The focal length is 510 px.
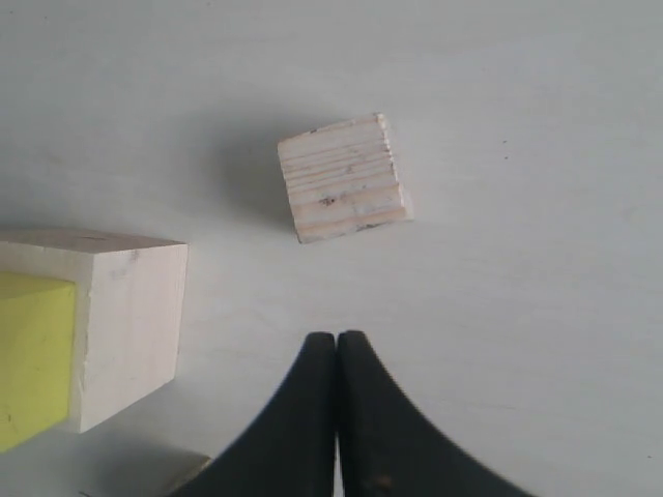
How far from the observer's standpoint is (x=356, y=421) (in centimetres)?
8.0

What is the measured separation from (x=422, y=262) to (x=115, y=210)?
18.2cm

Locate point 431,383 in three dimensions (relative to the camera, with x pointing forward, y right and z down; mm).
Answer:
(263, 52, 80)

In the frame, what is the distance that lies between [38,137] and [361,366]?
0.974ft

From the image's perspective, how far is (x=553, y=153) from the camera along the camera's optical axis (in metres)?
0.246

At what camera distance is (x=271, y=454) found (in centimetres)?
7.1

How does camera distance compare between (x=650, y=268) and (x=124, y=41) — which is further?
(x=124, y=41)

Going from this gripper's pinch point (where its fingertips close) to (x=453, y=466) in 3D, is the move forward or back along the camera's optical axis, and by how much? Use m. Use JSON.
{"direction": "back", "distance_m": 0.053}

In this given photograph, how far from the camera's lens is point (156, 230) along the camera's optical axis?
29.9 cm

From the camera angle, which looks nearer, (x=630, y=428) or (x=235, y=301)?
(x=630, y=428)

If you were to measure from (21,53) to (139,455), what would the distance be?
0.255 m

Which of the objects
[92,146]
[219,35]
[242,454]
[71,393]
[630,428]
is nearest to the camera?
[242,454]

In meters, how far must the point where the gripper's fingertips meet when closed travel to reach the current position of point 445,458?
0.053

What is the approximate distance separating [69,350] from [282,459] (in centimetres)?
18.4

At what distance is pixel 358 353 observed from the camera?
0.103m

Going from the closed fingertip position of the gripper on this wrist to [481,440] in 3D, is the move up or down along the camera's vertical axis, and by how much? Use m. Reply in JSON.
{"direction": "down", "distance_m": 0.073}

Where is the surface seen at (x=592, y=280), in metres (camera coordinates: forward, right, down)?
(0.244, 0.124, 0.025)

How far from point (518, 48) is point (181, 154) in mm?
187

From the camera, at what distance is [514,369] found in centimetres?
25.4

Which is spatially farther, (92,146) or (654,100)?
(92,146)

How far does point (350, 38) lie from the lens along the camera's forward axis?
10.54 inches

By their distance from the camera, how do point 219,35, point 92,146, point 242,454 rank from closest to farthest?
point 242,454
point 219,35
point 92,146

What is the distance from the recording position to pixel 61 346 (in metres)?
0.214

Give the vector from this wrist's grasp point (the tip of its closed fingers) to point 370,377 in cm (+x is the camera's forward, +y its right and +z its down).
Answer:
(-2.6, 0.6, -0.6)

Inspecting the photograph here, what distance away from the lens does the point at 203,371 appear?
295mm

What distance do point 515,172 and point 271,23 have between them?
0.150m

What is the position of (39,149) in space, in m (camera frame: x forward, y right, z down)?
(0.316, -0.178, -0.048)
